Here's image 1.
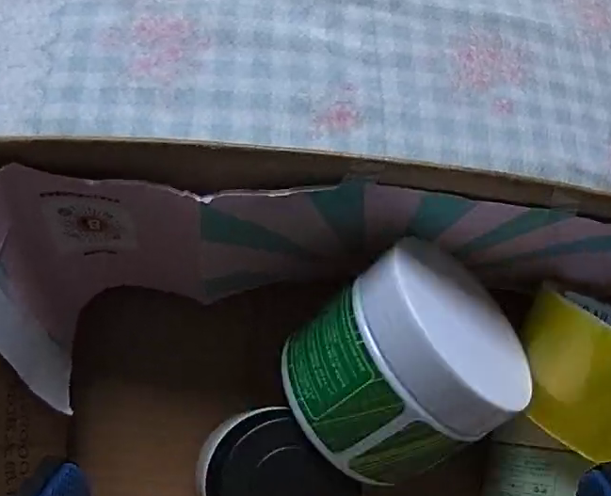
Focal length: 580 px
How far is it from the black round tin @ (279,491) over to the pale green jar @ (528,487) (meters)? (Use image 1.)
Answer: They're about 0.095 m apart.
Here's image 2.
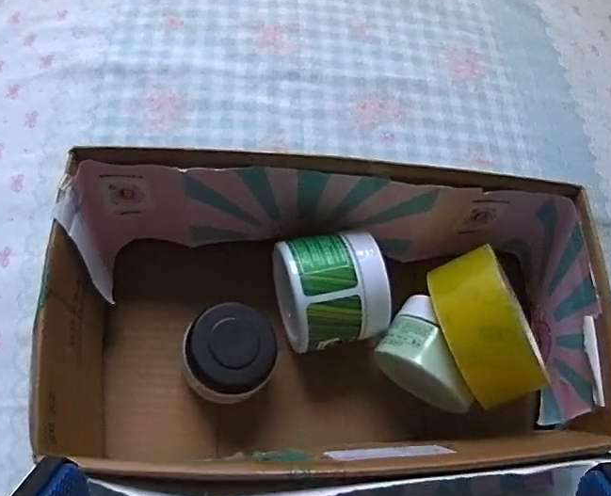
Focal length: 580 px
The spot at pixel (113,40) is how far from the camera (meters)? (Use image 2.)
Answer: That's 0.462 m.
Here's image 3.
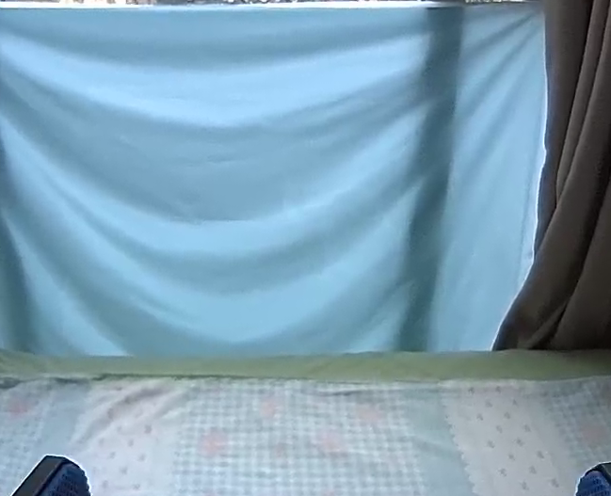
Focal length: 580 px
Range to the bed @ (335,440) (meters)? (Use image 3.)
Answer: I'd estimate 0.837 m.
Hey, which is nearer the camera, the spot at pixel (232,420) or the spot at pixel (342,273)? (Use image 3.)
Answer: The spot at pixel (232,420) is nearer the lens.
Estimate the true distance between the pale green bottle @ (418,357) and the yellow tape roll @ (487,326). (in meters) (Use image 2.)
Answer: 0.042 m or so.
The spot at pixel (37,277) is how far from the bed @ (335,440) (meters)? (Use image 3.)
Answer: 0.773 m
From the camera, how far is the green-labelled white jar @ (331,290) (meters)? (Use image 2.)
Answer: 0.323 m or so.
